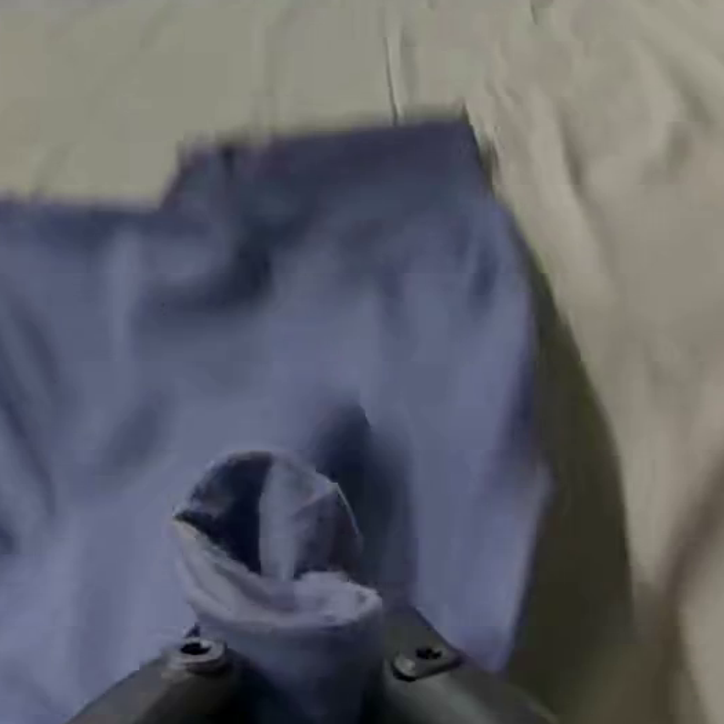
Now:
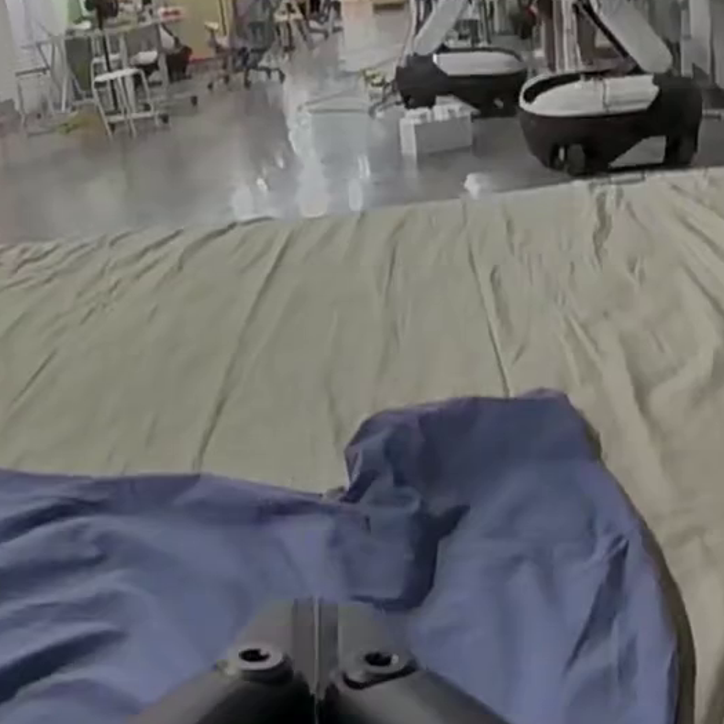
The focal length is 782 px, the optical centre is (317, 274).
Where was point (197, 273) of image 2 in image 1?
[68, 38]
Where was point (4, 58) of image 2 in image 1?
out of view
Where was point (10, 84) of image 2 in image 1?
out of view
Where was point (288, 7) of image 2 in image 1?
out of view
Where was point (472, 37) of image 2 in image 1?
out of view
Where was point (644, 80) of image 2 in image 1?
out of view
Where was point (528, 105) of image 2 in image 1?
out of view
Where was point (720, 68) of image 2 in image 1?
out of view
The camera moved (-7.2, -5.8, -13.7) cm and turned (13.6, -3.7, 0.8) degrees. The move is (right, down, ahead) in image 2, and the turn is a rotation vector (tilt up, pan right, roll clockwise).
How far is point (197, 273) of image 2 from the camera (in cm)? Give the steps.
In image 1: (68, 38)
Lens distortion: too large to triangulate
Depth ≈ 104.3 cm
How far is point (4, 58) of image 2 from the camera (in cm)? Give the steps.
In image 1: out of view, so can't triangulate
Depth ≈ 694.1 cm
